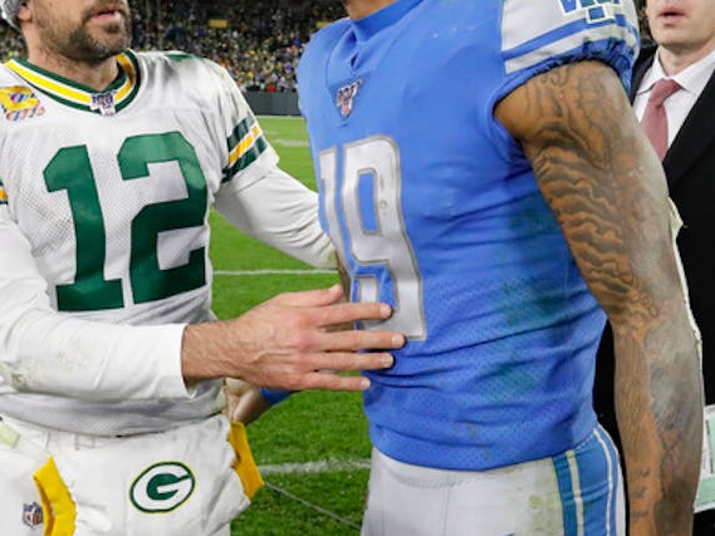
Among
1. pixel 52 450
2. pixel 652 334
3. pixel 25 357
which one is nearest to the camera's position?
pixel 652 334

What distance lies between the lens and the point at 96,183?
7.07 feet

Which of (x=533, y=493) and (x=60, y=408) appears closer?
(x=533, y=493)

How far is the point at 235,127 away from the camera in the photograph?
2480mm

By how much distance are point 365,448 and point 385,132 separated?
3.90 metres

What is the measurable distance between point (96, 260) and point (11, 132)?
344mm

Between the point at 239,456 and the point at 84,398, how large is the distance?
62 centimetres

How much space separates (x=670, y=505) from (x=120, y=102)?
149 centimetres

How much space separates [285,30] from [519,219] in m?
50.4

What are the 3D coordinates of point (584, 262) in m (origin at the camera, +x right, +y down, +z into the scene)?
(0.36, -0.01, 1.55)

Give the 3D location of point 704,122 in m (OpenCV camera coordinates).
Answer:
(0.86, -0.36, 2.41)

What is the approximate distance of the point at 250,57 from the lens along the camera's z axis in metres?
47.7

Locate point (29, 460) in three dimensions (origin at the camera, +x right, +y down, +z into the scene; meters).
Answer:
(-0.77, 0.45, 2.21)

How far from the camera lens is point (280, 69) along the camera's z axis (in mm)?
45875

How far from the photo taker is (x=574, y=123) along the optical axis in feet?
4.91

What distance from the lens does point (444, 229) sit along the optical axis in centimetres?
170

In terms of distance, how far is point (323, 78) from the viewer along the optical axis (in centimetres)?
199

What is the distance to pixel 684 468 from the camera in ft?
4.97

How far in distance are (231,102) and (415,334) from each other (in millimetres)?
1011

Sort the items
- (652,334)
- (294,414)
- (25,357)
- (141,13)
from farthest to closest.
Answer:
1. (141,13)
2. (294,414)
3. (25,357)
4. (652,334)

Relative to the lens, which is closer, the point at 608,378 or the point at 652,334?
the point at 652,334

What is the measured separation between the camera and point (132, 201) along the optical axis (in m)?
2.20

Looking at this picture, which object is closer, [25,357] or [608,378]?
[25,357]
